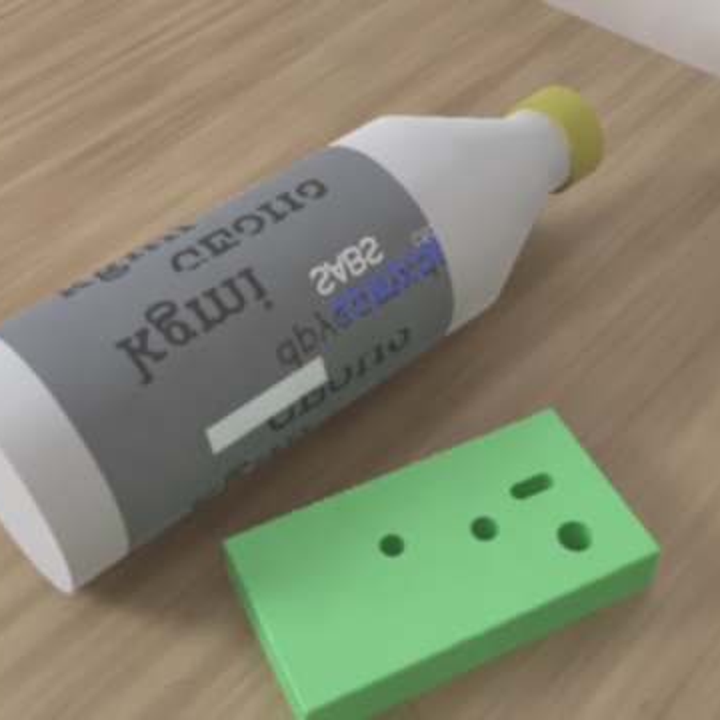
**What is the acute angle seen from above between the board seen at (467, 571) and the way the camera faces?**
65 deg

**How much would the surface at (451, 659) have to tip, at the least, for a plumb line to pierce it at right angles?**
89 deg

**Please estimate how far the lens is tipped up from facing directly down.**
42 deg

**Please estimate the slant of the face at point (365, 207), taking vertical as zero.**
70 deg

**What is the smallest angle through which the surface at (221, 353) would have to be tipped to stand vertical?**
47 deg

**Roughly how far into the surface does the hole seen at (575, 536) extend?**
1 cm

